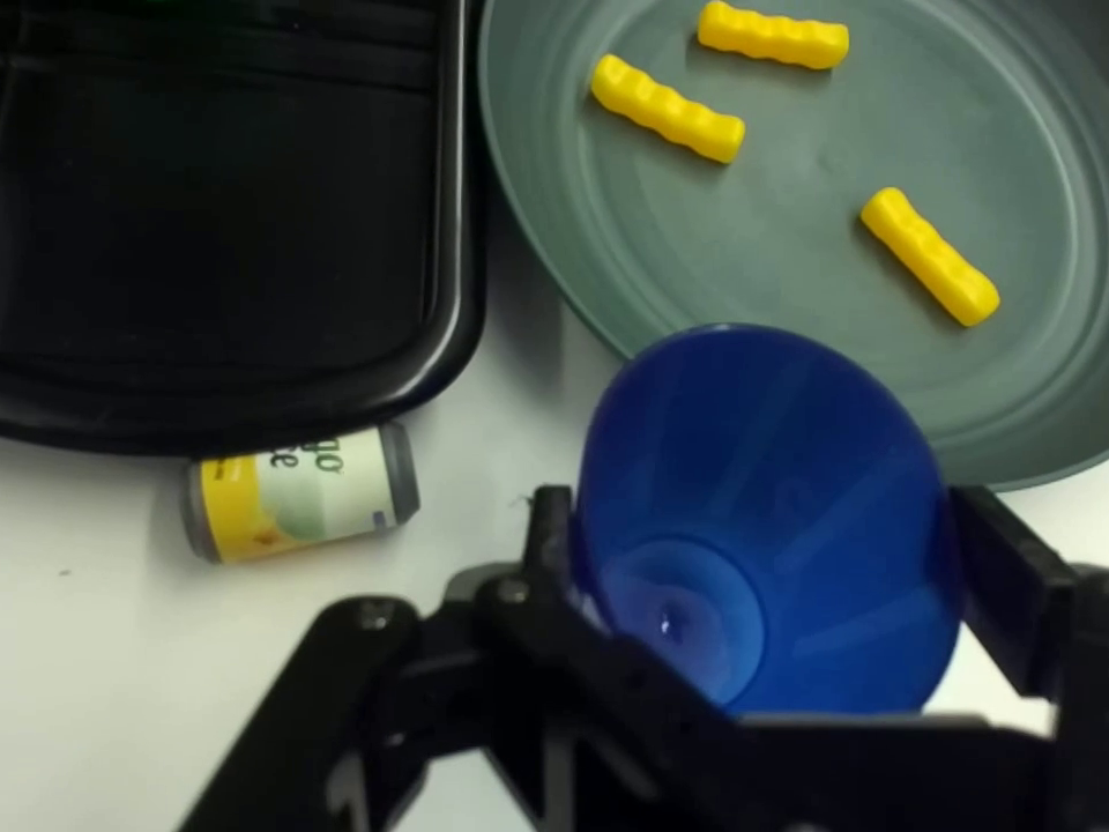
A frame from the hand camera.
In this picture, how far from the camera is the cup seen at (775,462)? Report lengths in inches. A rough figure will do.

7 in

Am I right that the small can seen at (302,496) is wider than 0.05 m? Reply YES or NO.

NO

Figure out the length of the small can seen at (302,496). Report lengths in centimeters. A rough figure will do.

5 cm

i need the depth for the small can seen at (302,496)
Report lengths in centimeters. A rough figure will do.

20 cm

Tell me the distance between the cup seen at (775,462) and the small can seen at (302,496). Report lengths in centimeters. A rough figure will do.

11 cm

